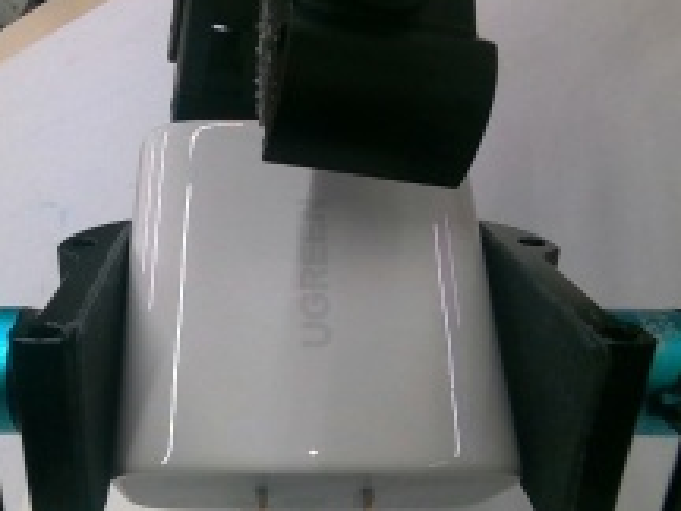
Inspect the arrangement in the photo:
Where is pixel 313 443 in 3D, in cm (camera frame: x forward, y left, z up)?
(7.1, 0.3, -2.0)

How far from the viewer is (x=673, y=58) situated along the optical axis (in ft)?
0.73

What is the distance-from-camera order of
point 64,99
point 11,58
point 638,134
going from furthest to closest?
1. point 11,58
2. point 64,99
3. point 638,134

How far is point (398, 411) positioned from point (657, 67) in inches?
7.34

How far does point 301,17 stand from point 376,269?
34 millimetres

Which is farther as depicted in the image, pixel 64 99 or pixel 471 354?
pixel 64 99

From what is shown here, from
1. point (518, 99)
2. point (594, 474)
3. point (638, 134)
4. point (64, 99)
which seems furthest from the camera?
point (64, 99)

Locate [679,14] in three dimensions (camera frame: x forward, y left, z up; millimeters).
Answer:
(229, -103, 74)

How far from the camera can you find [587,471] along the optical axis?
2.69 inches

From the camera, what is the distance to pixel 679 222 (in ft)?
0.63

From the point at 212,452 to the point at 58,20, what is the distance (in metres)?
0.55

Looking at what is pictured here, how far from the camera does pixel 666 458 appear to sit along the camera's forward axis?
0.16 m

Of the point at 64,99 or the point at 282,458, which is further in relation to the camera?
the point at 64,99

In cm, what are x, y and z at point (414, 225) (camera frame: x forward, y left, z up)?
(8.4, -0.8, 0.4)

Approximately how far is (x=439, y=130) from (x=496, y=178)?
0.474 ft

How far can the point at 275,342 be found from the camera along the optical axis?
0.07 metres

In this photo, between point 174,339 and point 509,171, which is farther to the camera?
point 509,171

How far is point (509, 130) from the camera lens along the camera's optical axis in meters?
0.23

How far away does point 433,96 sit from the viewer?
0.297ft

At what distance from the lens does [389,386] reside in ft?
0.25

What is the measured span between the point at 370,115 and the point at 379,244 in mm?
17

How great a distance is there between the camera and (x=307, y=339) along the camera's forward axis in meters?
0.08

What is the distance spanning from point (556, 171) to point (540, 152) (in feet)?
0.03
